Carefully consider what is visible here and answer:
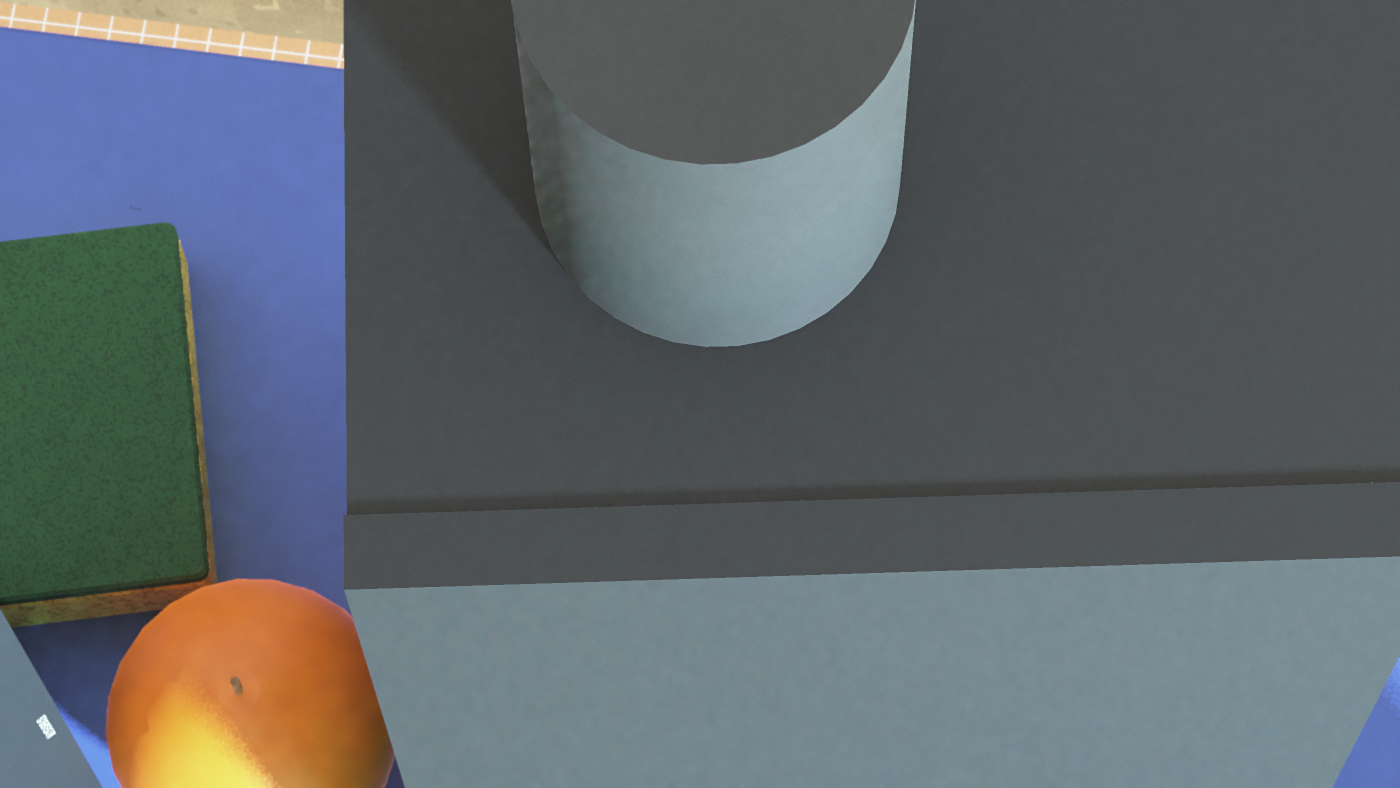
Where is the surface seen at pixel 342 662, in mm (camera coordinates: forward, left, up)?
(1236, 94, -71)

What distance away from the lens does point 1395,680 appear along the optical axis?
51.03 inches

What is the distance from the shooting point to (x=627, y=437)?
0.782m

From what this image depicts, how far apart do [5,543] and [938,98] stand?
21.33 inches

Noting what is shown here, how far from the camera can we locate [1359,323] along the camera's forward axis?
2.582 feet

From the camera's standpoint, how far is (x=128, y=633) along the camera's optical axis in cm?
130.4

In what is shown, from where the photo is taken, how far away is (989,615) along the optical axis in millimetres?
801

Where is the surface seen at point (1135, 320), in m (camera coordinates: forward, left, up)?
(0.788, -0.073, 0.012)

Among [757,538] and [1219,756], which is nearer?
[757,538]

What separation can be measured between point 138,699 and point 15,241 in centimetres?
15.1

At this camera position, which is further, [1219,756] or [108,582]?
[108,582]

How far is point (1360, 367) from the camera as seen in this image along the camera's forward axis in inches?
30.89

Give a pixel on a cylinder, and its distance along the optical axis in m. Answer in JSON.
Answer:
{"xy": [716, 154], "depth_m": 0.705}

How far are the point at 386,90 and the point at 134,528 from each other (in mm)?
499

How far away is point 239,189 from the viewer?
52.93 inches

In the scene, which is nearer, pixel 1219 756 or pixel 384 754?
pixel 1219 756

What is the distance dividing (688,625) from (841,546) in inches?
1.55

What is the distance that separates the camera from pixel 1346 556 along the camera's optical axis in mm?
774
